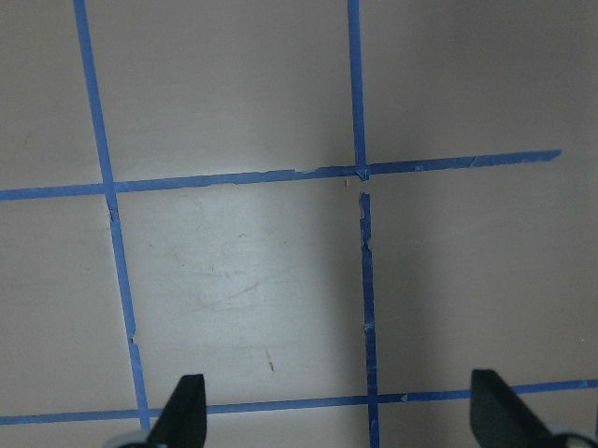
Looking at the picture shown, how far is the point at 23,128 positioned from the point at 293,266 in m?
0.28

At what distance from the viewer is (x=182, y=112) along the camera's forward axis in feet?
1.29

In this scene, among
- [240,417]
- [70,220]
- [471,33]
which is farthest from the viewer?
[240,417]

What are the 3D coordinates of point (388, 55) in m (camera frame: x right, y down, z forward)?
(0.076, -0.150, 0.385)

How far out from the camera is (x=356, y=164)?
1.325 ft

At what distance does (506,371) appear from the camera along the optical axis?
0.45 meters

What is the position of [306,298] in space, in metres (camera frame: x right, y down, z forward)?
(0.004, 0.075, 0.430)

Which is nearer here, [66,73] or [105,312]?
[66,73]

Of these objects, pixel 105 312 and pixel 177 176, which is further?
pixel 105 312

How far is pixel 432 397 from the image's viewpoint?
1.477 feet

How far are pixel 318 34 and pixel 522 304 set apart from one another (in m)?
0.33

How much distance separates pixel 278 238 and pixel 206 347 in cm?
13.7

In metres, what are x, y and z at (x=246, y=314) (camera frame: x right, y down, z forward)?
(-0.057, 0.091, 0.433)

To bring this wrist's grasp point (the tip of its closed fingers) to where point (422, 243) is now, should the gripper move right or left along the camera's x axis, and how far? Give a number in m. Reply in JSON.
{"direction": "right", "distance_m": 0.104}

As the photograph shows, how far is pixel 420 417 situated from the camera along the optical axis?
0.46 m

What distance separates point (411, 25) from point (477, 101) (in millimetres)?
90

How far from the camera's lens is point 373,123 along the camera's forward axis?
0.40 meters

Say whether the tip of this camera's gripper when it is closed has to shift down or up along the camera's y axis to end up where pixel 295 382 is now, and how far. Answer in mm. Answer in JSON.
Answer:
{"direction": "down", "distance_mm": 106}

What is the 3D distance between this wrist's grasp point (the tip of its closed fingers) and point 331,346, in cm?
28.8

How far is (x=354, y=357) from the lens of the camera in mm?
443

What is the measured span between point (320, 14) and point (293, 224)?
7.46 inches

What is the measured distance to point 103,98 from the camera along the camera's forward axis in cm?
39.2

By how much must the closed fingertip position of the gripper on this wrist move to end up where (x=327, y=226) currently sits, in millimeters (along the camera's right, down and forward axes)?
(12, -56, 255)

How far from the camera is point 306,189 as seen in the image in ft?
1.34

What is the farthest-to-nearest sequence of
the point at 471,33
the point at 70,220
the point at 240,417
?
the point at 240,417 → the point at 70,220 → the point at 471,33

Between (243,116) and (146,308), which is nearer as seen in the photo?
(243,116)

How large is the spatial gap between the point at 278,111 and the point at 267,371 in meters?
0.26
